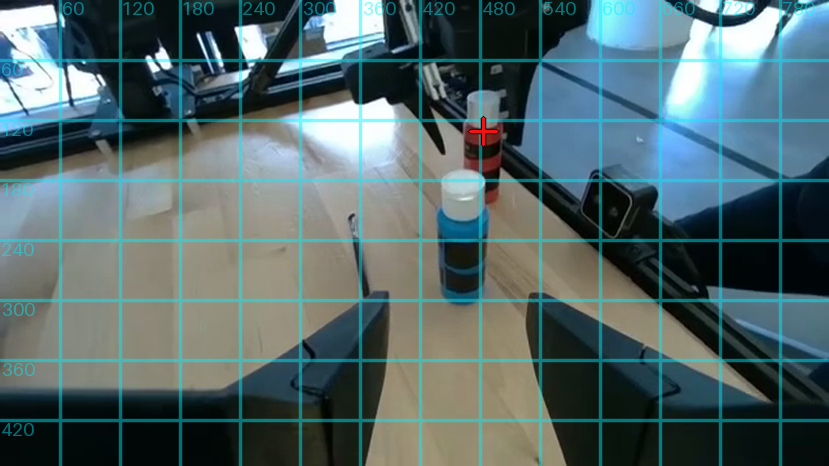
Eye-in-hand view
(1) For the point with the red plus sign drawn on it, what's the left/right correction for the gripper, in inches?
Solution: The left/right displacement of the point with the red plus sign drawn on it relative to the tool tip is 1.7 inches to the right.
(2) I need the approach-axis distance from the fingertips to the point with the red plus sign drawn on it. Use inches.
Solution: The remaining forward travel before the fingers are even with the point with the red plus sign drawn on it is 10.5 inches.
